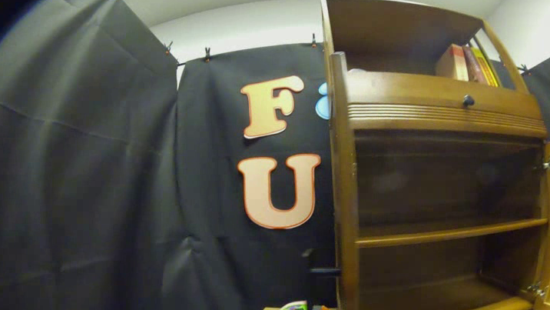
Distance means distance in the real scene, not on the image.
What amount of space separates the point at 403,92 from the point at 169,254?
37.72 inches

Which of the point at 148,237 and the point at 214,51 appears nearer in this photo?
the point at 148,237

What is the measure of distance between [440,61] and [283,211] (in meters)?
0.926

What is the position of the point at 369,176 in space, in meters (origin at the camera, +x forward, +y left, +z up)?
(0.765, -0.312, -0.075)

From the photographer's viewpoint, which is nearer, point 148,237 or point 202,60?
point 148,237

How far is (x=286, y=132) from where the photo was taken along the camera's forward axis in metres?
1.013

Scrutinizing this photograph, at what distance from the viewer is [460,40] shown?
2.264 ft

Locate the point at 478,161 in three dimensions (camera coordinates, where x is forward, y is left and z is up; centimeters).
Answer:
(70.1, -76.4, 1.4)

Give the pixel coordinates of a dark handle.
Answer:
[323, 271]

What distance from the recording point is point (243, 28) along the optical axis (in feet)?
4.711

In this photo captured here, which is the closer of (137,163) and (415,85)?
(415,85)

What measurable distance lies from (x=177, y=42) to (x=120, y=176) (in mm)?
1322

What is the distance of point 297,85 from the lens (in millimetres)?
1074

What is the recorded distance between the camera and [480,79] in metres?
0.556

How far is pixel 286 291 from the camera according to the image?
2.958 feet

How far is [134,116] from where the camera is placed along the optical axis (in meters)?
0.803

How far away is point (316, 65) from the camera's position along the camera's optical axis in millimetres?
1119

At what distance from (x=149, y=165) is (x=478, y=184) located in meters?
1.250
